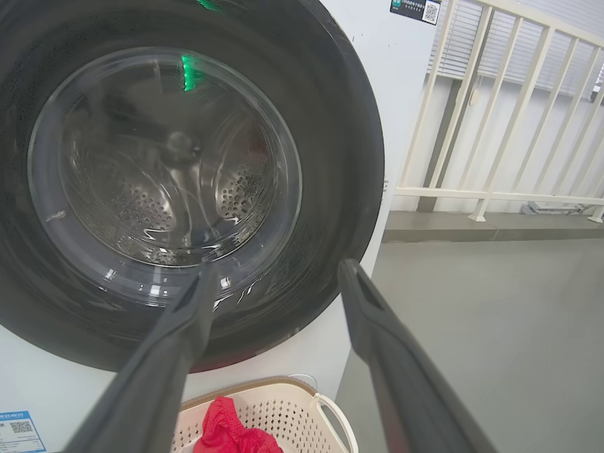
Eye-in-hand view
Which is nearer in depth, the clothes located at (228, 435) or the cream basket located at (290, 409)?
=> The clothes
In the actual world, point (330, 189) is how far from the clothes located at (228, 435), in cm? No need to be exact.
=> 41 cm
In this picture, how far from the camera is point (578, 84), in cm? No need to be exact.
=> 159 cm
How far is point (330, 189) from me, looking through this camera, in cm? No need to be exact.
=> 40 cm
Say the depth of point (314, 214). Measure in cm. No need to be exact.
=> 42 cm
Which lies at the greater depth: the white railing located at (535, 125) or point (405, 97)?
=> The white railing located at (535, 125)
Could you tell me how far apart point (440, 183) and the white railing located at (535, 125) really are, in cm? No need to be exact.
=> 58 cm
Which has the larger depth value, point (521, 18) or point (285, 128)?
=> Point (521, 18)
